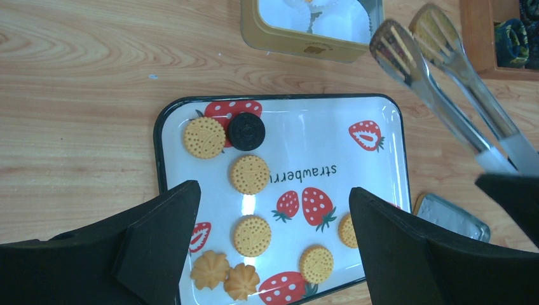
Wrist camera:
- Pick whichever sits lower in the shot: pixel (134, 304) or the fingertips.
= pixel (134, 304)
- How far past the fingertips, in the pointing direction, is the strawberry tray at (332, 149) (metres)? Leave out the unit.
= 0.175
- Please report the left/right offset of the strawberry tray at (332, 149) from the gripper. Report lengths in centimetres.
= right 7.9
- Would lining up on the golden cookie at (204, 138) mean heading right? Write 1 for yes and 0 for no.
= 0
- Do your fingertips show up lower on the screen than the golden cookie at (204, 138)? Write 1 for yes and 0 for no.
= 1
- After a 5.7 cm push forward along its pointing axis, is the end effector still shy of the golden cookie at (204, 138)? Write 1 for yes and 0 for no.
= 1
